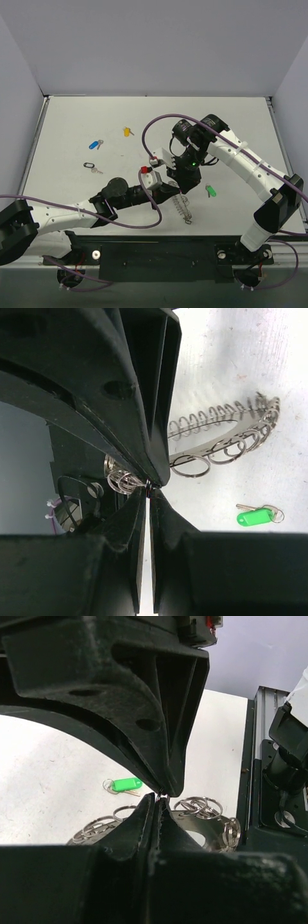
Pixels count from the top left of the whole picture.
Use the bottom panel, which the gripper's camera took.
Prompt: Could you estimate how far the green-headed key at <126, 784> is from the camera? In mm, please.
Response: 401

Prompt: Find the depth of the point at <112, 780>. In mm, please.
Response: 401

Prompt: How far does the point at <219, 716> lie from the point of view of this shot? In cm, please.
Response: 54.0

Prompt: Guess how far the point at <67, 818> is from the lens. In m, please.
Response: 0.362

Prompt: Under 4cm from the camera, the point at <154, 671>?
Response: no

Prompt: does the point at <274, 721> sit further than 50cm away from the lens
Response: no

